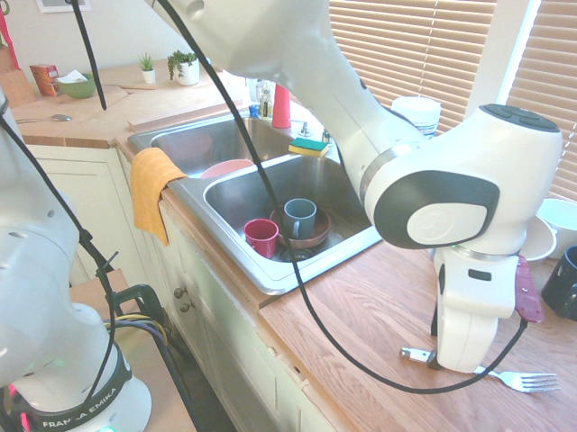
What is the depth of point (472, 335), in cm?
34.4
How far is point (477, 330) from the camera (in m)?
0.34
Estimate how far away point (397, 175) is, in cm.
30.2
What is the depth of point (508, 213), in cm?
32.0
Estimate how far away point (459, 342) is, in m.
0.35
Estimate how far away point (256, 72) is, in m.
0.26
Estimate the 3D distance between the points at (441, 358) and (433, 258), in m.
0.10
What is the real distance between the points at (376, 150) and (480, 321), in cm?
19.4
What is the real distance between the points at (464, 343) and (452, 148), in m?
0.19
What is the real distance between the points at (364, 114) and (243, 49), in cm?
18.7
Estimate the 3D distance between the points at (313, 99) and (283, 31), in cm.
13.5
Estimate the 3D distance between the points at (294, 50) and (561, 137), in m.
0.24
